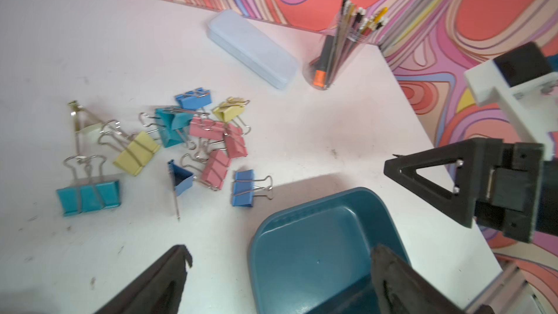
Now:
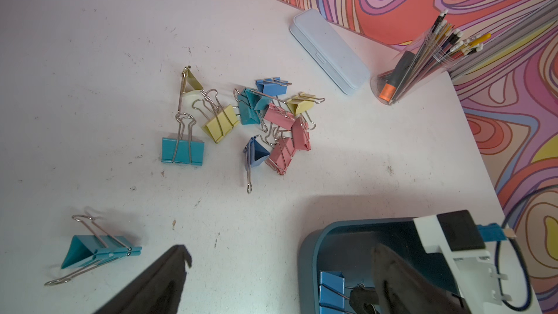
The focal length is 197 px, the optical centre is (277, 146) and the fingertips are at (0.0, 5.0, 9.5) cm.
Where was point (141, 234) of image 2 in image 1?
[49, 309]
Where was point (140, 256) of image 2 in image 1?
out of view
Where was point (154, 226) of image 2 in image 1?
[66, 293]
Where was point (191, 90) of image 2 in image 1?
[90, 125]
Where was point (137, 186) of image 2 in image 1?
[35, 254]
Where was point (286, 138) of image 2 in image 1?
[217, 150]
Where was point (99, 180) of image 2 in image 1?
out of view
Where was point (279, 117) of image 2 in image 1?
[204, 130]
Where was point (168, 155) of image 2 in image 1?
[72, 207]
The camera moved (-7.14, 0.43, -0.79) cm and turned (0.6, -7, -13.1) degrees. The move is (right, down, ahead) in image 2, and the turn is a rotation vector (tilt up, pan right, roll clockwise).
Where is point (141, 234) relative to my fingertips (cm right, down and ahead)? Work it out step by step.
In image 1: (49, 309)
Lens distortion: small
With the camera's turn undone = (49, 309) rotated by (-0.6, 7, 13.1) degrees = (71, 245)
Disparity in x = 71 - 141 = -70 px
Pixels from centre = 71 - 277 = -206 px
Depth = (focal length * move right - pixels from centre * move ahead) / disparity = (197 * (-7.14) - (-206) * (-0.79)) / (-70) = (-1406.58 - 162.74) / (-70) = -1569.32 / (-70) = 22.4 cm
Right of the camera: about -15.5 cm
Down from the camera: about 9.5 cm
From the fingertips = (right, down, depth) - fingertips = (-15.5, 9.5, 22.4) - (0.0, 5.0, 9.5) = (-15.5, 4.5, 12.9) cm
Between the fingers? no
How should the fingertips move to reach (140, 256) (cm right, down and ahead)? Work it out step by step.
In image 1: out of view, so can't triangulate
Estimated depth: about 22.3 cm
Right of the camera: about -15.6 cm
Down from the camera: about 11.7 cm
From the fingertips = (right, down, depth) - fingertips = (-15.6, 11.7, 22.3) - (0.0, 5.0, 9.5) = (-15.6, 6.7, 12.8) cm
Between the fingers? no
